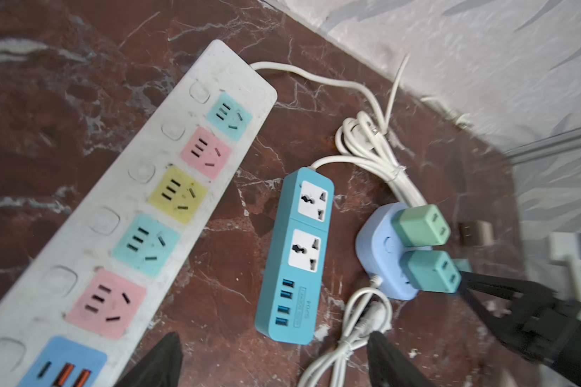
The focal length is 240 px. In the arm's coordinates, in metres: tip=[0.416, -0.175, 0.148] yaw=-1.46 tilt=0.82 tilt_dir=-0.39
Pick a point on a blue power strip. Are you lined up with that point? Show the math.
Blue power strip: at (295, 262)
Where the gripper would land, going straight down: (202, 304)
Error right in the picture ≈ 0.079 m
Error up in the picture ≈ 0.034 m
Picture right, in the arm's axes = (cos(yaw), sin(yaw)) = (cos(-1.46), sin(-1.46)) = (0.111, -0.994)
Picture up, in the arm's axes = (-sin(yaw), cos(yaw)) = (0.994, 0.111)
Move = error right × picture right + error up × picture up = 0.079 × (0.111, -0.994) + 0.034 × (0.994, 0.111) = (0.043, -0.075) m
Target = tip + move = (0.416, -0.175) + (0.043, -0.075) = (0.459, -0.250) m
Length of the move = √(0.043² + (-0.075)²) = 0.086 m
Lined up (within 0.02 m)? 0.086 ≥ 0.02, so no
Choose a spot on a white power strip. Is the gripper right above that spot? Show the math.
White power strip: at (39, 289)
Where the gripper would land, going straight down: (202, 304)
Error right in the picture ≈ -0.104 m
Error up in the picture ≈ 0.019 m
Picture right, in the arm's axes = (cos(yaw), sin(yaw)) = (cos(-1.46), sin(-1.46)) = (0.111, -0.994)
Picture up, in the arm's axes = (-sin(yaw), cos(yaw)) = (0.994, 0.111)
Move = error right × picture right + error up × picture up = -0.104 × (0.111, -0.994) + 0.019 × (0.994, 0.111) = (0.007, 0.105) m
Target = tip + move = (0.416, -0.175) + (0.007, 0.105) = (0.423, -0.070) m
Length of the move = √(0.007² + 0.105²) = 0.105 m
Lined up (within 0.02 m)? 0.105 ≥ 0.02, so no
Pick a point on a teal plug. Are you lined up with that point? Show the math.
Teal plug: at (431, 272)
Where the gripper would land, going straight down: (202, 304)
Error right in the picture ≈ 0.232 m
Error up in the picture ≈ 0.023 m
Picture right, in the arm's axes = (cos(yaw), sin(yaw)) = (cos(-1.46), sin(-1.46)) = (0.111, -0.994)
Picture up, in the arm's axes = (-sin(yaw), cos(yaw)) = (0.994, 0.111)
Move = error right × picture right + error up × picture up = 0.232 × (0.111, -0.994) + 0.023 × (0.994, 0.111) = (0.049, -0.228) m
Target = tip + move = (0.416, -0.175) + (0.049, -0.228) = (0.465, -0.403) m
Length of the move = √(0.049² + (-0.228)²) = 0.233 m
Lined up (within 0.02 m)? 0.233 ≥ 0.02, so no
